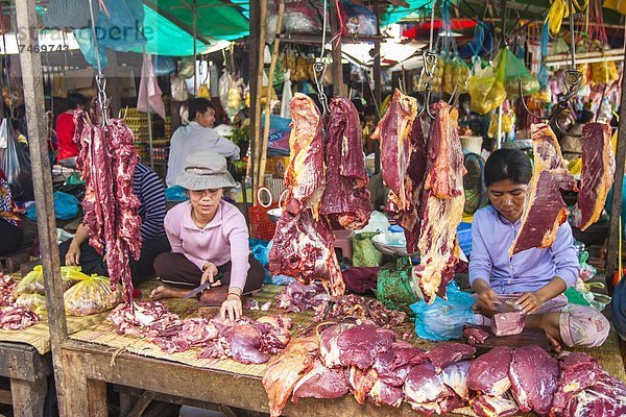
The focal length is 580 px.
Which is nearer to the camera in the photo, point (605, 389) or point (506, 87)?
point (605, 389)

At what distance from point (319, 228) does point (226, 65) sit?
743 cm

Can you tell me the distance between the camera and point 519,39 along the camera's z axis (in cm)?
961

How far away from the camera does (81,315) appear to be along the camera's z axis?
376 centimetres

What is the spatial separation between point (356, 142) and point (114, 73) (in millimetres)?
6619

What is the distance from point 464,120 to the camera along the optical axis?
11883 mm

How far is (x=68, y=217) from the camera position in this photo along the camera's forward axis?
255 inches

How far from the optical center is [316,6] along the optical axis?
5977 millimetres

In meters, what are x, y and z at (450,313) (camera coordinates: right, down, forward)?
(0.78, 0.60, 3.28)

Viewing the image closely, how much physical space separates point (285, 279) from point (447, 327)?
164 centimetres

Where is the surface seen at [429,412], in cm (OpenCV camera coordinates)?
(52, 92, 260)

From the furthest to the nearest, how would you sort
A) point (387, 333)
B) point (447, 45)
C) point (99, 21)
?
1. point (447, 45)
2. point (99, 21)
3. point (387, 333)

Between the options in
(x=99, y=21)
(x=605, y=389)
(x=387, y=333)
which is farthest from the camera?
(x=99, y=21)

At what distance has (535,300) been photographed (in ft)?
10.0

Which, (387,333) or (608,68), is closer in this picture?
(387,333)

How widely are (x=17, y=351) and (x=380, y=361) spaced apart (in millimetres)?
2103

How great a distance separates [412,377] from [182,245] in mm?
2147

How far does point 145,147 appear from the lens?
10258 millimetres

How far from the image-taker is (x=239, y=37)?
396 inches

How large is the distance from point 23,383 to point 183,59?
774cm

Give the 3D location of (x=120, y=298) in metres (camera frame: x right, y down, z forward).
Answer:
(-1.34, 0.63, 4.00)

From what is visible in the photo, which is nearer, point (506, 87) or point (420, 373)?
point (420, 373)

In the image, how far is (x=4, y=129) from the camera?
6.25m
